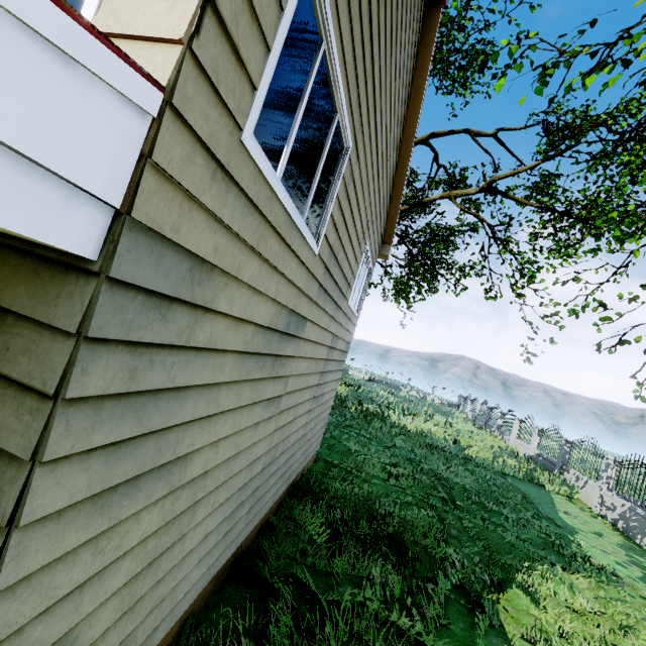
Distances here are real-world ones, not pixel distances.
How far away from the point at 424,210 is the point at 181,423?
109 feet

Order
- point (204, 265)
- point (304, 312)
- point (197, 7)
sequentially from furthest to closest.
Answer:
point (304, 312) → point (204, 265) → point (197, 7)

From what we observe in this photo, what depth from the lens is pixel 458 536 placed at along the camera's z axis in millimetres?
6965

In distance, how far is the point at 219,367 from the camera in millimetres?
2336

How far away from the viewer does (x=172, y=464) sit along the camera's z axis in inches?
83.3

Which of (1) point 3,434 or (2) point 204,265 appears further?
(2) point 204,265

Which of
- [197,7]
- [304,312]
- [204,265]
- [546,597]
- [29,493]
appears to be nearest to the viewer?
[29,493]

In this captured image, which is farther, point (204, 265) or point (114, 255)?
point (204, 265)

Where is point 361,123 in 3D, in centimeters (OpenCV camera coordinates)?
(48, -248, 402)

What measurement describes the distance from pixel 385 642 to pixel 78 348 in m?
4.79

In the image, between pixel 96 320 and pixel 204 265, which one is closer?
pixel 96 320

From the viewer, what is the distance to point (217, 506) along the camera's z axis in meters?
3.03

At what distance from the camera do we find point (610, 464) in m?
13.2

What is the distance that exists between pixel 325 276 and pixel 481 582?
5831 millimetres

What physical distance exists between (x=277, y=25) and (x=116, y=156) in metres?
1.37

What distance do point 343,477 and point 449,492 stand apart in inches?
150

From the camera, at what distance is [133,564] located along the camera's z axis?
2.01 metres

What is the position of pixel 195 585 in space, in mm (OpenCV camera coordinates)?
(-1225, 2523, 3100)

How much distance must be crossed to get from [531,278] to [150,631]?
55.3ft

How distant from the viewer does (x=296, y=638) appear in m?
3.52

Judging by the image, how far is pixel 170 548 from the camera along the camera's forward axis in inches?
95.0

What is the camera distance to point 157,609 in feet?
8.20

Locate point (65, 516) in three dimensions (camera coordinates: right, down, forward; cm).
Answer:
(-113, 85, 142)
